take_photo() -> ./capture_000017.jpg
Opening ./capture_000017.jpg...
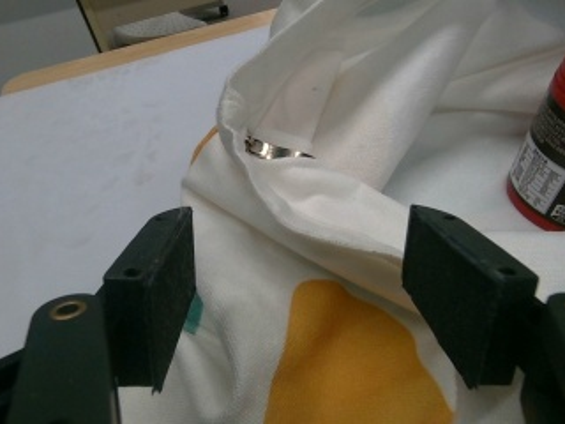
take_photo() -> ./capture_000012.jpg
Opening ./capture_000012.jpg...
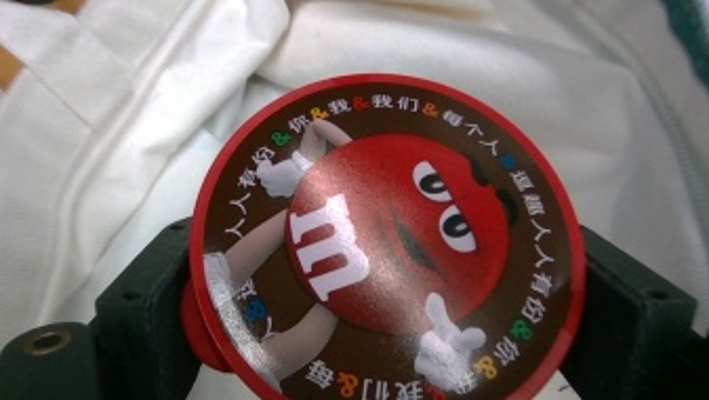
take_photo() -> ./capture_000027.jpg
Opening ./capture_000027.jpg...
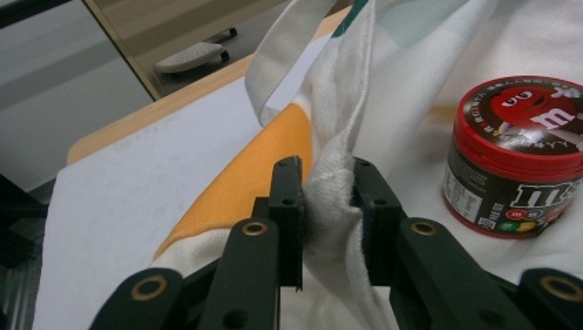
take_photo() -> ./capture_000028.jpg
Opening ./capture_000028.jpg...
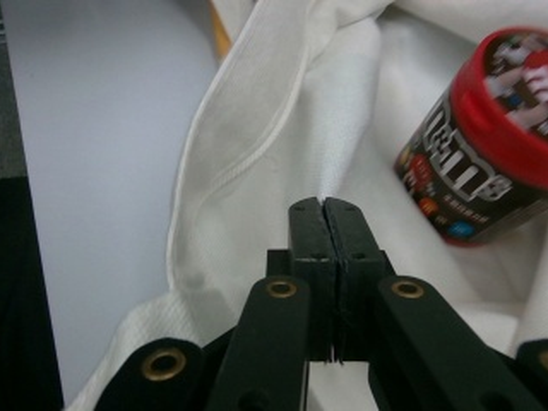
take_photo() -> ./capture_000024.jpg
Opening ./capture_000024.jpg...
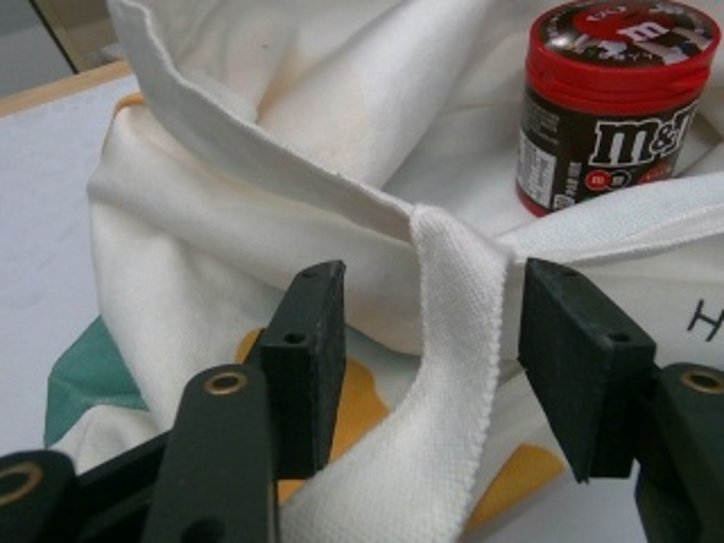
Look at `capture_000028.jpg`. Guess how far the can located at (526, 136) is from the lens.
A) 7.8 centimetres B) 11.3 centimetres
B
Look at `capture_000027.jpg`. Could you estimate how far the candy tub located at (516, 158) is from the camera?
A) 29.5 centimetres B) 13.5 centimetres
B
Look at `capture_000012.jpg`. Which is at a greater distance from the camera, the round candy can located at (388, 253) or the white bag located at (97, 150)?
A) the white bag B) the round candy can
A
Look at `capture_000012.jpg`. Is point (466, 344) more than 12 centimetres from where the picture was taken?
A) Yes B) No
B
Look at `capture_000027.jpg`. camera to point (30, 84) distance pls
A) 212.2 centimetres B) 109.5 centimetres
B
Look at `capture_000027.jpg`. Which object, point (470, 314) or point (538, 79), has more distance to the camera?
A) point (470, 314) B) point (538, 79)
B
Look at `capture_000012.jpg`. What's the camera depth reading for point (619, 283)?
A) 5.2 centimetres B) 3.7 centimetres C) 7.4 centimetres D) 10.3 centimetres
C
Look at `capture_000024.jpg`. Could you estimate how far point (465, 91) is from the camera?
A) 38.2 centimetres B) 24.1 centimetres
B
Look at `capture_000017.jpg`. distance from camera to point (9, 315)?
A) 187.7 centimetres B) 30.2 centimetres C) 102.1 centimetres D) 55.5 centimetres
B
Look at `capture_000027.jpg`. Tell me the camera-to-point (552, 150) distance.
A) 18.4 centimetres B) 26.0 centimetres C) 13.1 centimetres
C
